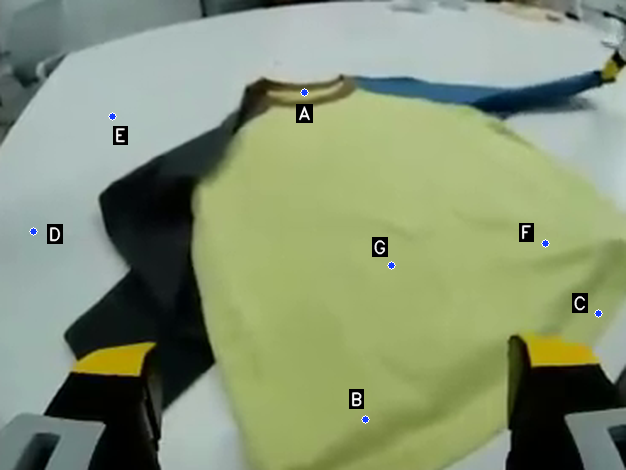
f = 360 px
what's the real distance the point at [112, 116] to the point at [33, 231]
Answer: 23 centimeters
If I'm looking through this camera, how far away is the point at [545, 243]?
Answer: 23 centimeters
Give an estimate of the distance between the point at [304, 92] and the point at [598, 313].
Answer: 40 centimeters
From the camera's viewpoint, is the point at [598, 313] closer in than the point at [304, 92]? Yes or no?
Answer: Yes
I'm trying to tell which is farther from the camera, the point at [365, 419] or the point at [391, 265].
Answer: The point at [391, 265]
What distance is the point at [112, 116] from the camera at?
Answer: 42 centimeters
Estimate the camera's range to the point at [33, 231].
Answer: 26 centimeters
